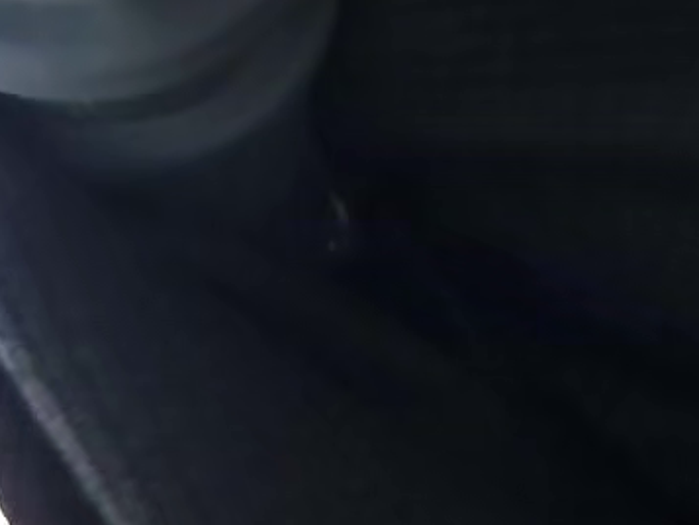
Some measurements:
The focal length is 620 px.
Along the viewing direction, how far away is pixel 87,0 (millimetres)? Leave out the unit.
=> 52
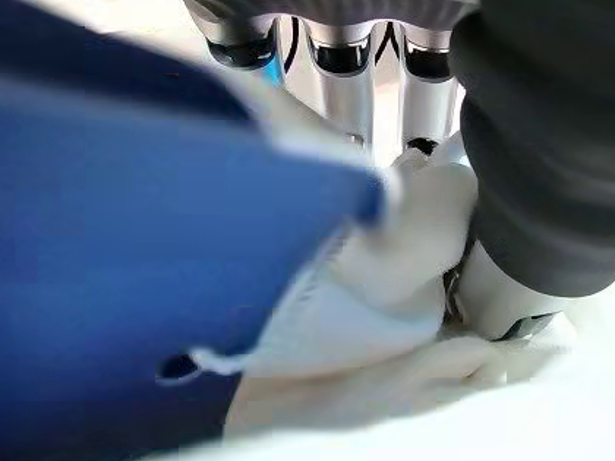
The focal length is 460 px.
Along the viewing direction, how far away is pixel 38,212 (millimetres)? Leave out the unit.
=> 73
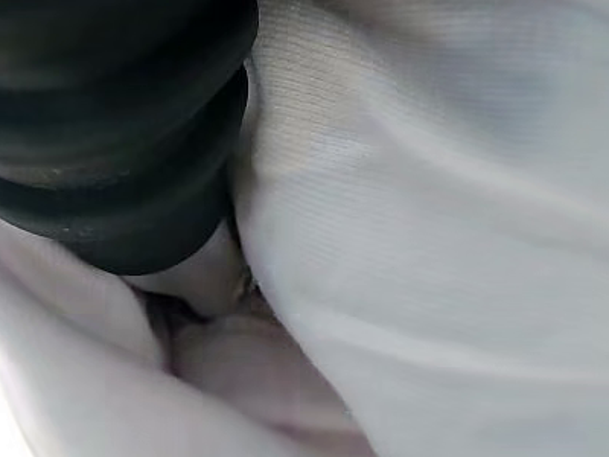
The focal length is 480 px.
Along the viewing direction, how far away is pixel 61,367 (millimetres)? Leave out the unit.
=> 72
